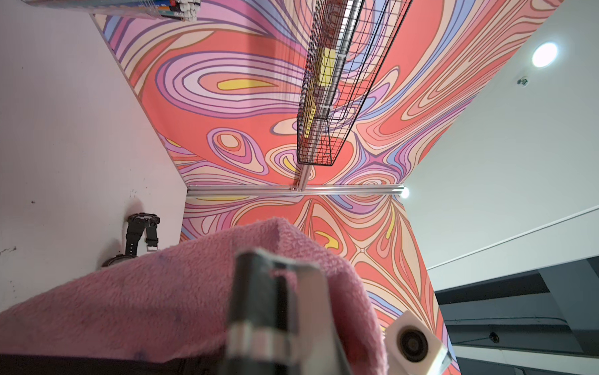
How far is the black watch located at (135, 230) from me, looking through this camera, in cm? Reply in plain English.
From where the picture was taken, the black watch located at (135, 230) is about 44.9cm away.
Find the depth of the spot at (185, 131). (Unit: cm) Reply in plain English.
The camera sees the spot at (185, 131) at a depth of 66.0cm.
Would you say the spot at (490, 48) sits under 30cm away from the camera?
No.
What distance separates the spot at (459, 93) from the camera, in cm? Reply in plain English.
In this image, the depth of the spot at (459, 93) is roughly 66.7cm.
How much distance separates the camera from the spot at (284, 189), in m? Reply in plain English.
Measured from the camera, the spot at (284, 189) is 0.958m away.
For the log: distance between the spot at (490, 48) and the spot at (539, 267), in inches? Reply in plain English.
The vector from the spot at (490, 48) to the spot at (539, 267) has a length of 64.4in.
